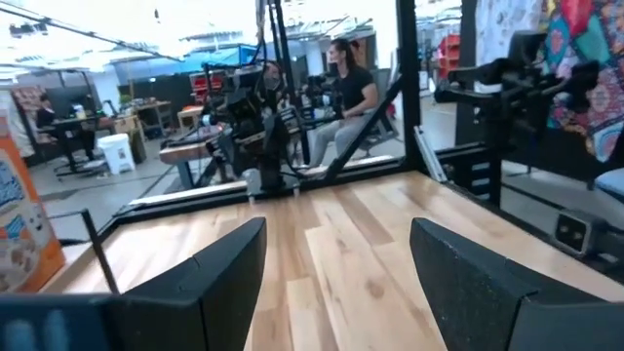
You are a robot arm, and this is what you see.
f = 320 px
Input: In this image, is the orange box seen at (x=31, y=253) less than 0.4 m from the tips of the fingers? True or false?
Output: true
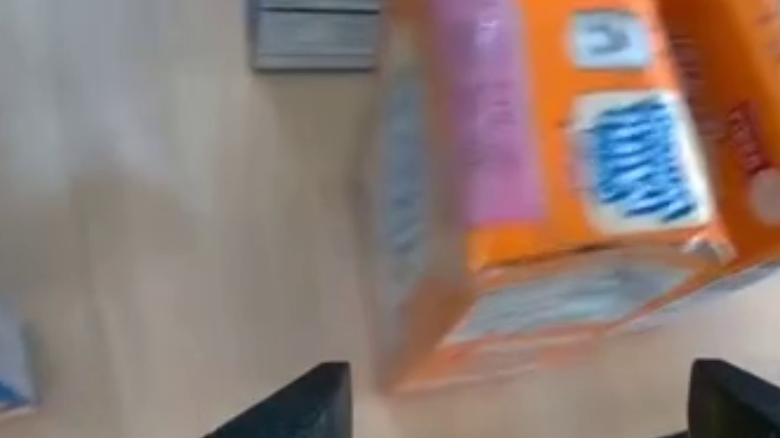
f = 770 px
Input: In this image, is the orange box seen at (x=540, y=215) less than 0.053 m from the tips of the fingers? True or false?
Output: true
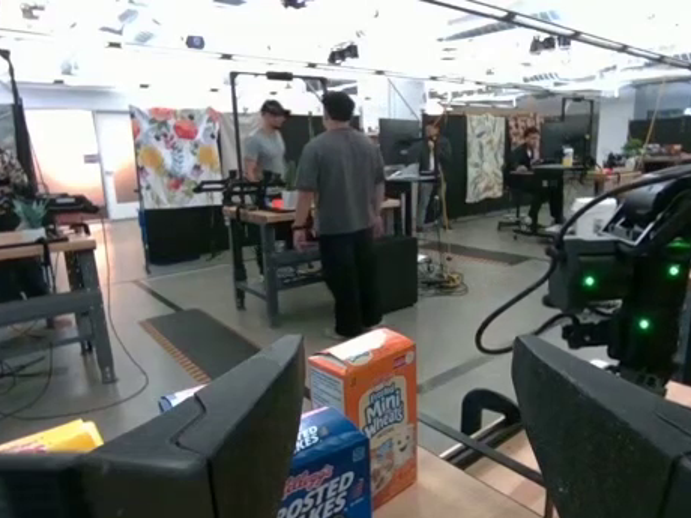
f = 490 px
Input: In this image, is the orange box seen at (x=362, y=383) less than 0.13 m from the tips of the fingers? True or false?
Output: false
